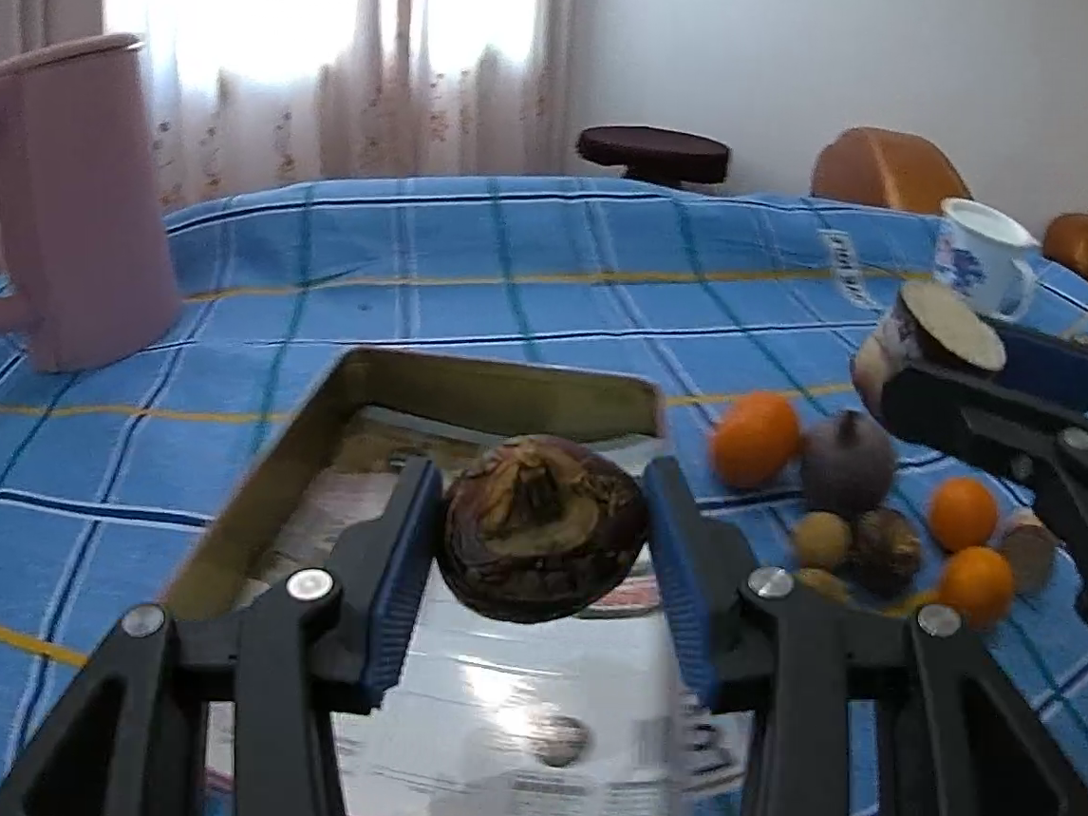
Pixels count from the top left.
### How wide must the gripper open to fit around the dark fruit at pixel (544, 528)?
37 millimetres

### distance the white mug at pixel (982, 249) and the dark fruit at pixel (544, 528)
503 millimetres

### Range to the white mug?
400 millimetres

